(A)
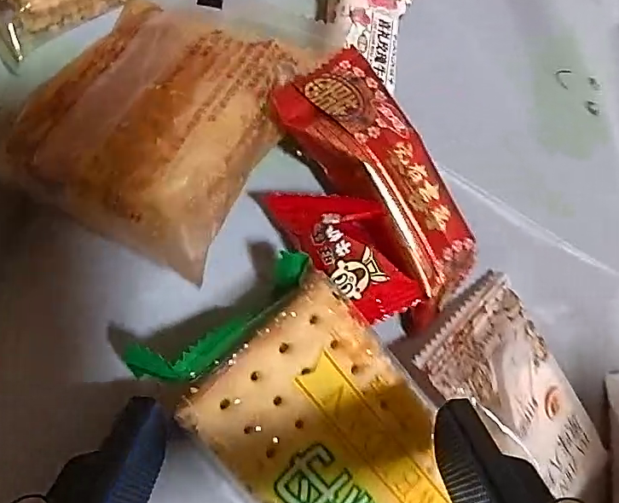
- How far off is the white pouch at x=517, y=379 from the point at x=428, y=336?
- Roughly 3.2 cm in a straight line.
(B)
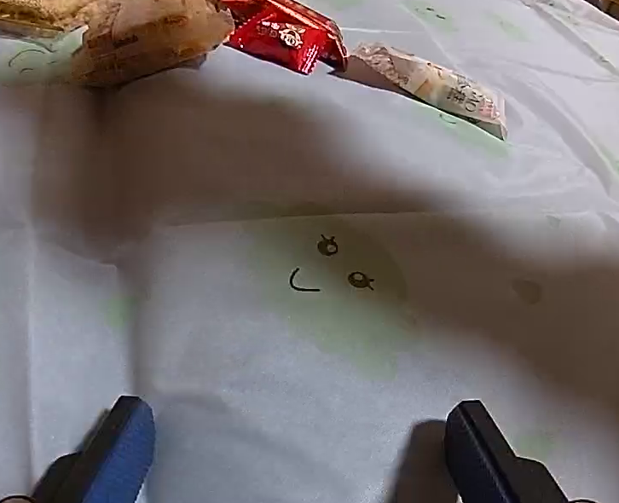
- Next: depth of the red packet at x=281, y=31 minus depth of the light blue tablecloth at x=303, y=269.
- The gap is 9.0 cm.
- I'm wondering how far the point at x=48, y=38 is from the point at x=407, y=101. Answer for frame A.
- Straight line: 11.8 cm.
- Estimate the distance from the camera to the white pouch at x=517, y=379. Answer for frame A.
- I'd estimate 14.6 cm.
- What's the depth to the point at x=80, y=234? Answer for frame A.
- I'd estimate 12.7 cm.
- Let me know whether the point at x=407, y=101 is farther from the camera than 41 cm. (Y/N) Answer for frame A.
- N
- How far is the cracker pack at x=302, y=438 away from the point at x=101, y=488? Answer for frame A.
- approx 5.0 cm
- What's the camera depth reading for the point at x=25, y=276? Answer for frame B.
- Somewhere near 12.7 cm.
